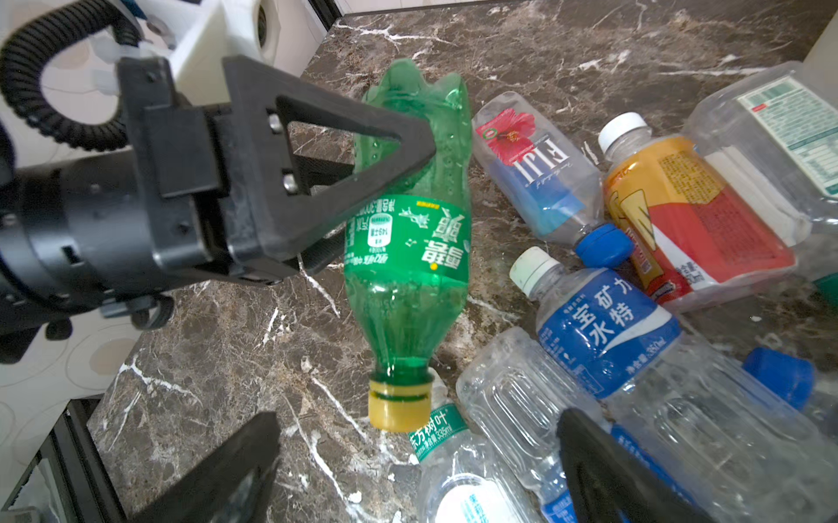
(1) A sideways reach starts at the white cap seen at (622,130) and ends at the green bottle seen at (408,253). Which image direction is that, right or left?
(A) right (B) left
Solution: (B) left
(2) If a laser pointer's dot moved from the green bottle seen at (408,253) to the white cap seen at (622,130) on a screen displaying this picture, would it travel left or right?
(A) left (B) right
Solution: (B) right
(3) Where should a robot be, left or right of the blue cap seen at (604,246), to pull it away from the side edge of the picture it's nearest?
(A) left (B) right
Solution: (A) left
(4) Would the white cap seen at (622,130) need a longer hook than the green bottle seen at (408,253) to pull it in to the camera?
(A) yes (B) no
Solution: (A) yes
